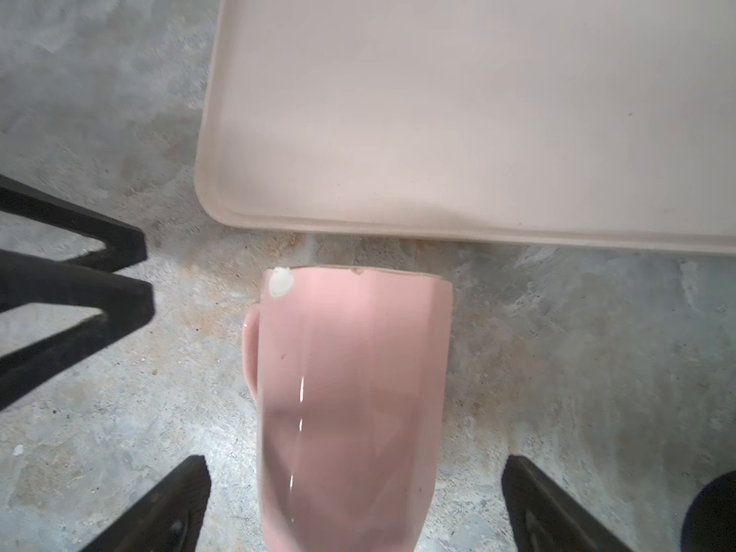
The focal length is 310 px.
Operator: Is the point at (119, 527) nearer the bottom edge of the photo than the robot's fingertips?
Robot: Yes.
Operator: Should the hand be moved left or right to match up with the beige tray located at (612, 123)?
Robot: Right, judging by the image.
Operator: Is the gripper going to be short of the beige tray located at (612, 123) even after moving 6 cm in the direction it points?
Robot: Yes.
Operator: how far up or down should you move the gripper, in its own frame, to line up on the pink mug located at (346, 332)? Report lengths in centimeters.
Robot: The gripper should go 3 cm up.
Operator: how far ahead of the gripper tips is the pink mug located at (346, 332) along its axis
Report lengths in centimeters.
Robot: I'd say 3 cm.
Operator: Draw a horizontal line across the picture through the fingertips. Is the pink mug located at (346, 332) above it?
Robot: Yes.
